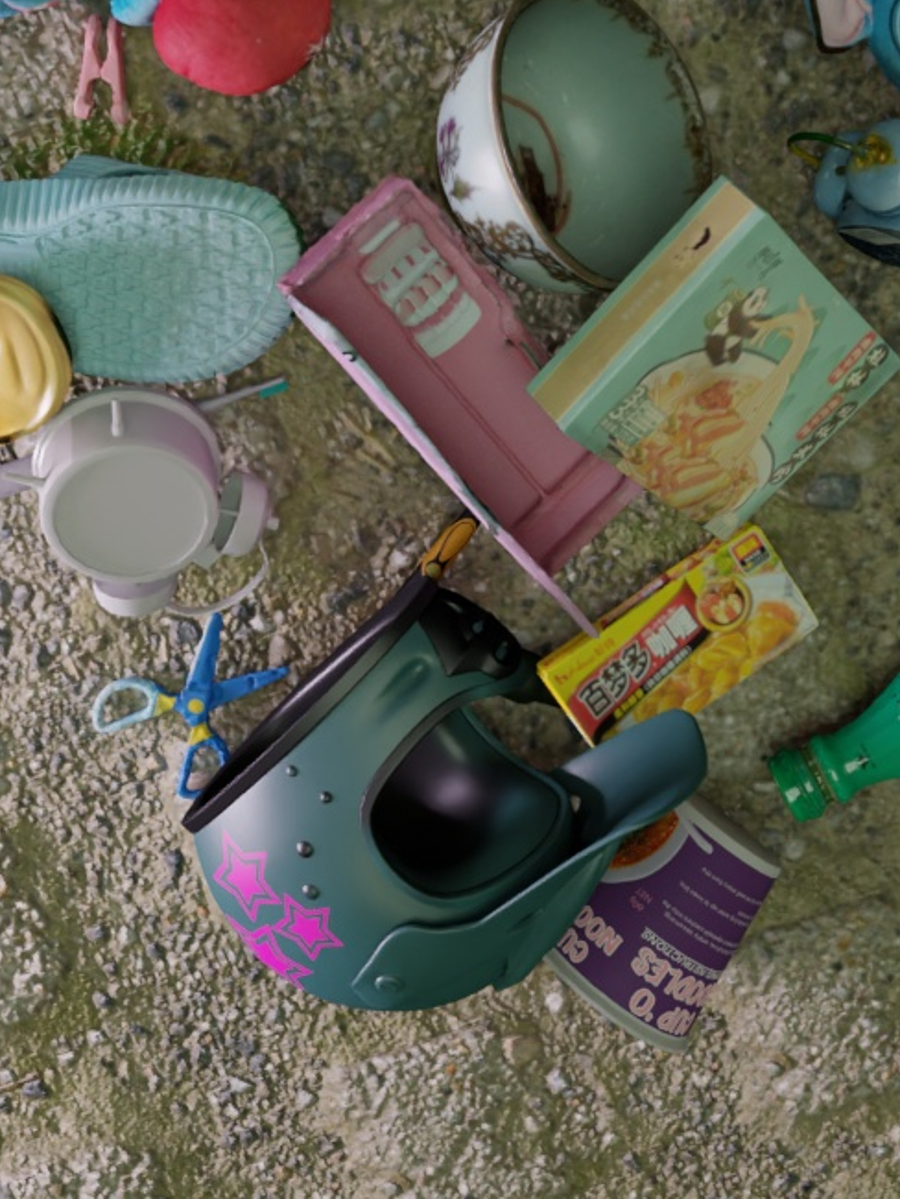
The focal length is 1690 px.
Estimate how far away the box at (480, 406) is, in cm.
87.8
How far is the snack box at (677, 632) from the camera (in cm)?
98.5
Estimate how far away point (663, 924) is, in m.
0.95
